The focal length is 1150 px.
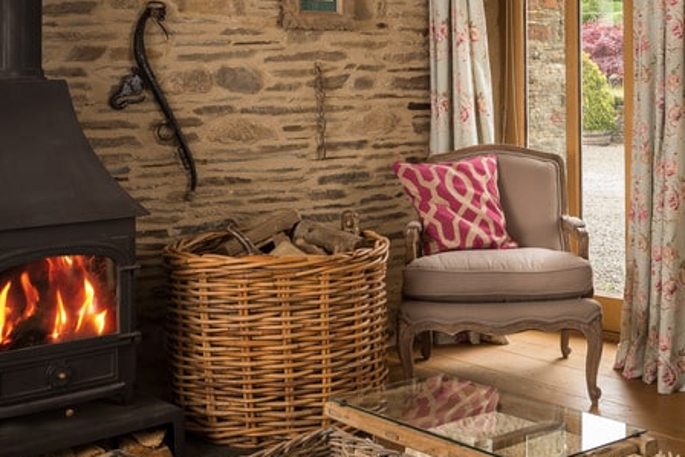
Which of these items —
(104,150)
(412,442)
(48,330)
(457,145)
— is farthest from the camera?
(457,145)

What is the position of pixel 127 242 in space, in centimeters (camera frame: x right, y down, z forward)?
(-71, 5, 390)

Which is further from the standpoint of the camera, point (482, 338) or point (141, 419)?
point (482, 338)

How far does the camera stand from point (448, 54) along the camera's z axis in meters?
5.60

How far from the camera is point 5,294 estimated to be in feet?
12.1

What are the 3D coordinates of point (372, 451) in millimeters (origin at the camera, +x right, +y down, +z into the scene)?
(79, 580, 2995)

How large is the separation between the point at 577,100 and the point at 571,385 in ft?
5.28

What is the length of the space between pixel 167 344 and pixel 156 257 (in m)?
0.48

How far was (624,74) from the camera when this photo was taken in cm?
552

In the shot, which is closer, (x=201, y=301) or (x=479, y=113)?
(x=201, y=301)

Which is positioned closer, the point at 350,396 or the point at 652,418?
the point at 350,396

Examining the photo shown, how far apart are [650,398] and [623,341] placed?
0.40 metres

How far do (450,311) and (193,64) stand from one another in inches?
57.7

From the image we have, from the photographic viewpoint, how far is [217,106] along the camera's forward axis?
4.90 meters

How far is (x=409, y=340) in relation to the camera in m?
4.68

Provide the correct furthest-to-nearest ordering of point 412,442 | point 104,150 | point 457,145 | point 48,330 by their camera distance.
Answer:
point 457,145
point 104,150
point 48,330
point 412,442

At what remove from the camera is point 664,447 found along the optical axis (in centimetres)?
401

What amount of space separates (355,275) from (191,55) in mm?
1213

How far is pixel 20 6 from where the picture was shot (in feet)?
12.4

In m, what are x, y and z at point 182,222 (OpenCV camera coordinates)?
(-0.65, -0.03, 4.81)

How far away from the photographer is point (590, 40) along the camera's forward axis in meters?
5.63

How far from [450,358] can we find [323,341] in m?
1.31

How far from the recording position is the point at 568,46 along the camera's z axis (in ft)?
18.8
